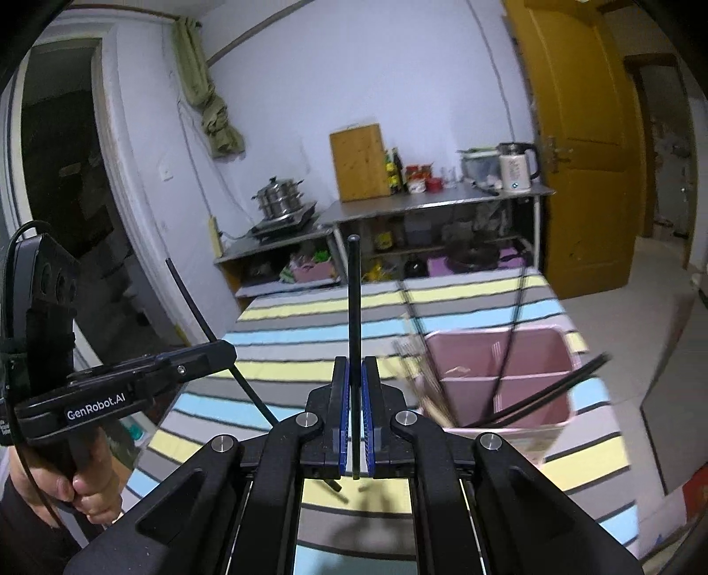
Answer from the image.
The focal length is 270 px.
The depth of the striped tablecloth near 310,318 is 24.2 inches.
The depth of the steamer pot near 279,199 is 54.4 inches.
The depth of point 482,404 is 9.1 inches.
The depth of point 576,373 is 5.0 inches.
The depth of point 524,392 is 8.3 inches.
The depth of point 358,500 is 9.9 inches.
